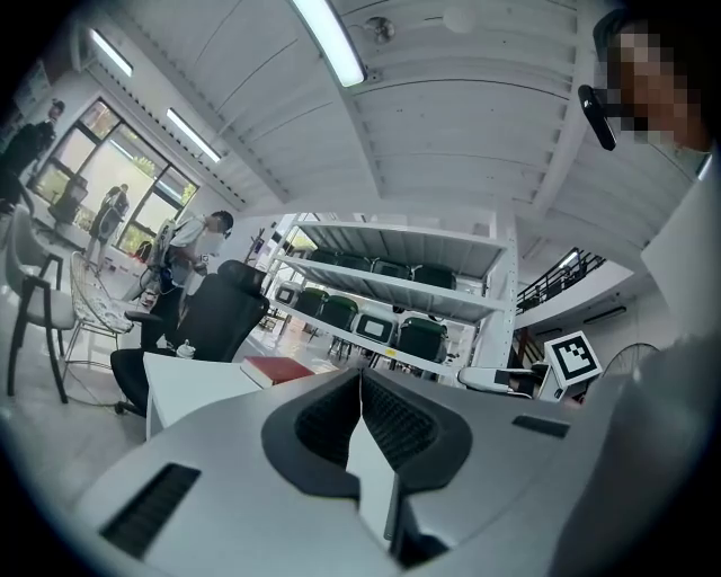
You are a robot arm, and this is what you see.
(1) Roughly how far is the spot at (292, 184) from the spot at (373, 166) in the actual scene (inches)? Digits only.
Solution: 73.1
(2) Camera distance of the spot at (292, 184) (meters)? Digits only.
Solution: 2.908
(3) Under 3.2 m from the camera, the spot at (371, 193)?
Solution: yep
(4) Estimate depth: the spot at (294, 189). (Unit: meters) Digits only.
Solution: 3.057
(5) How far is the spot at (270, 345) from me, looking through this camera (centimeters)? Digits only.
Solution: 143.4
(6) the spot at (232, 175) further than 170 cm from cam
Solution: yep
